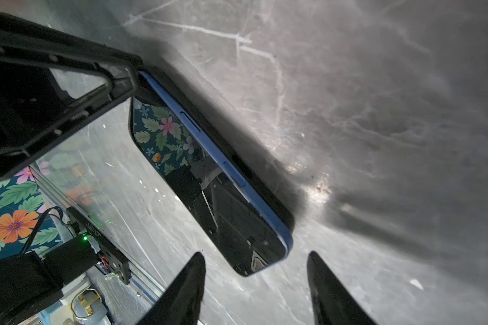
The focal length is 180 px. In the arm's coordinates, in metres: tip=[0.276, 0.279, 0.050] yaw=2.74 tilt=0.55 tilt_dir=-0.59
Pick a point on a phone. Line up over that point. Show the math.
Phone: at (246, 221)
Where the gripper would land: (265, 239)
Error right in the picture ≈ -0.013 m
Error up in the picture ≈ 0.008 m
Picture right, in the arm's axes = (cos(yaw), sin(yaw)) = (cos(2.74), sin(2.74)) = (-0.920, 0.391)
Picture up, in the arm's axes = (-sin(yaw), cos(yaw)) = (-0.391, -0.920)
Move = error right · picture right + error up · picture up = -0.013 · (-0.920, 0.391) + 0.008 · (-0.391, -0.920) = (0.009, -0.012) m
New position = tip + move = (0.276, 0.279) + (0.009, -0.012) = (0.285, 0.267) m
Distance to move = √(0.009² + (-0.012)²) = 0.015 m
Lined up before moving (within 0.02 m)? 0.015 < 0.02, so yes
